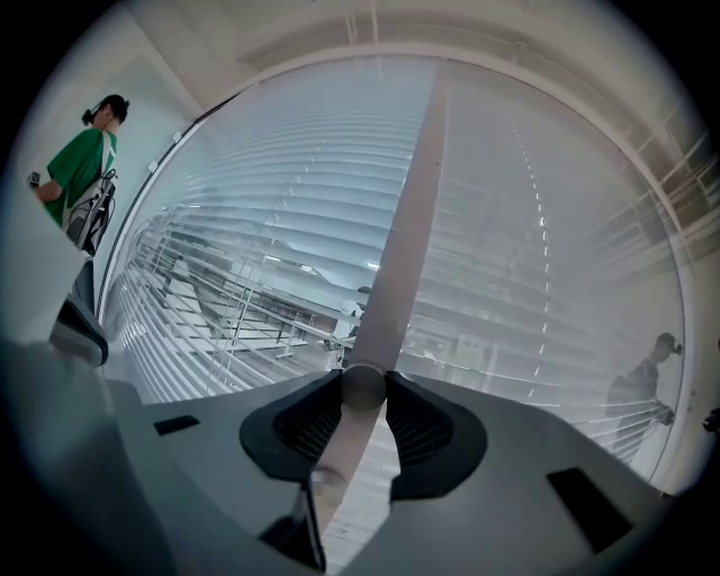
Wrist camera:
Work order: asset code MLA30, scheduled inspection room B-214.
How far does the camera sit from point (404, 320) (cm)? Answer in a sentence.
As far as I can tell, point (404, 320) is 11.4 cm from the camera.
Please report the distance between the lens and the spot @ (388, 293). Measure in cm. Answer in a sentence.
The estimated depth of the spot @ (388, 293) from the camera is 11.5 cm.
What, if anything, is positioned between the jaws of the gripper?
A round, greyish knob-like object.
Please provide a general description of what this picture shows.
A fisheye view shows a gripper with black jaws in front of glass panels with horizontal blinds, separated by a pinkish-brown upright, while a person in a green top stands at the left.
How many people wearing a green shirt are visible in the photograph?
One person.
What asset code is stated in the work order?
The asset code stated in the work order is MLA30.
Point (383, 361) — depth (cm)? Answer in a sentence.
Along the camera's viewing axis, point (383, 361) is 11.2 cm out.
